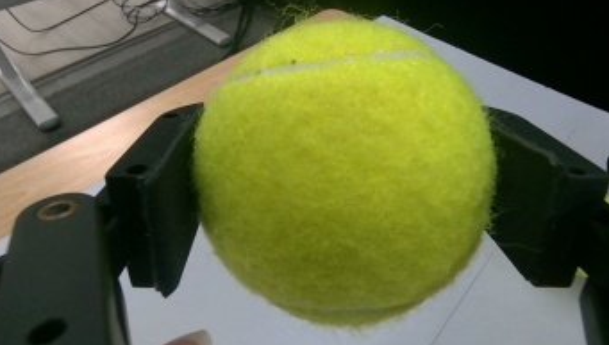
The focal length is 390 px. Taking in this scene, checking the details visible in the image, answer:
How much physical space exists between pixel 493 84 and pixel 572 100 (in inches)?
3.65

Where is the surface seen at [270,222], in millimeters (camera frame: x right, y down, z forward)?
(-7, 10, 76)

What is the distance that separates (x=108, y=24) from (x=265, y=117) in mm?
2190

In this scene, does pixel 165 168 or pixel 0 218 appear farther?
pixel 0 218

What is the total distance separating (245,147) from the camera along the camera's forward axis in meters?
0.077

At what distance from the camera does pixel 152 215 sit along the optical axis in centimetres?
7.6

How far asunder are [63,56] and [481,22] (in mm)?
1696

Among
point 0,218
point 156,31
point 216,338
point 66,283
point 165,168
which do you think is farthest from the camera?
point 156,31

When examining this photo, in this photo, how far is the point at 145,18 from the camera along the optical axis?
1953mm

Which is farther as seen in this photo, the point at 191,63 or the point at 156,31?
the point at 156,31

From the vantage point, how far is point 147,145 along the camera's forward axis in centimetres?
8.6

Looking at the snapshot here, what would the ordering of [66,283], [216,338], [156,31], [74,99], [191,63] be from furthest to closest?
[156,31]
[191,63]
[74,99]
[216,338]
[66,283]

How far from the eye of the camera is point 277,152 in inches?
2.89

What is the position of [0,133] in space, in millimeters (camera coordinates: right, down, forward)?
(-1070, -139, 1369)

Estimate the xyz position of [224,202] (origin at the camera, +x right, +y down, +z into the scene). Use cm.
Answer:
(-1.7, 0.6, 8.2)

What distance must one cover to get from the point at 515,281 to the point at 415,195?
0.286 m

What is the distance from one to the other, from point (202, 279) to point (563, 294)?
0.914 feet

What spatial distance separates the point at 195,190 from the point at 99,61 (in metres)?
1.884

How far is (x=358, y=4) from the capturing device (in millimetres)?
1567

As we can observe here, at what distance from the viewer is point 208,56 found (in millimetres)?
1733

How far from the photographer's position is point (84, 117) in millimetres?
1441

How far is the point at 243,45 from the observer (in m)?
1.786

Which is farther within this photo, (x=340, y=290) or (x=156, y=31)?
(x=156, y=31)
